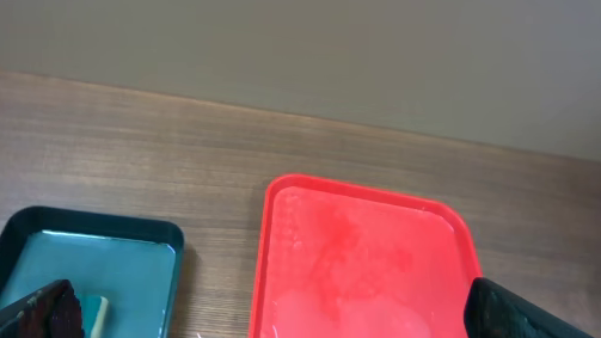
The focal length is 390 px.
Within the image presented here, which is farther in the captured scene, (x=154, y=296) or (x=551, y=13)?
(x=551, y=13)

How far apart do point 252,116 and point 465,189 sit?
36.7 centimetres

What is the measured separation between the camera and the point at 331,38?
56.2cm

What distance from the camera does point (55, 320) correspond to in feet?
0.271

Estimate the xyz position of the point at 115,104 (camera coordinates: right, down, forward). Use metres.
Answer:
(-0.286, -0.100, 0.577)

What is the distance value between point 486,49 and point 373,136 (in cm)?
21.3

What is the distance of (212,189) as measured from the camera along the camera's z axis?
0.524 m

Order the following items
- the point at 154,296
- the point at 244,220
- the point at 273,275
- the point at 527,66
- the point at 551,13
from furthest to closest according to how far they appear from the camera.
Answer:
the point at 527,66, the point at 551,13, the point at 244,220, the point at 273,275, the point at 154,296

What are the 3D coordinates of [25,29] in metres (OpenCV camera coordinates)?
(-0.394, -0.200, 0.521)

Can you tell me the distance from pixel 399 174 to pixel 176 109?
0.371 metres

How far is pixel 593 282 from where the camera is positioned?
1.942 ft

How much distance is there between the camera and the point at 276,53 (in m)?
0.575

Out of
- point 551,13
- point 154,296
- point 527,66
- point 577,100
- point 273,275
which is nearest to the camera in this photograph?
point 154,296

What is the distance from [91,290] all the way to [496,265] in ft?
1.721

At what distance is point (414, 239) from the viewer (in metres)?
0.553

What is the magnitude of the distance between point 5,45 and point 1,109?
0.101 metres

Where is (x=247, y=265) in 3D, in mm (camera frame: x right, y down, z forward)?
(-64, 117, 467)

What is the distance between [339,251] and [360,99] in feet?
0.873

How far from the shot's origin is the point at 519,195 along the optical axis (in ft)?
2.208

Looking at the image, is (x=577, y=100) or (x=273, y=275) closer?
(x=273, y=275)

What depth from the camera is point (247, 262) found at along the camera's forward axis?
470mm

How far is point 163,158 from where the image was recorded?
53.6 centimetres

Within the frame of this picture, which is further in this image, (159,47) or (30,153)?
(159,47)
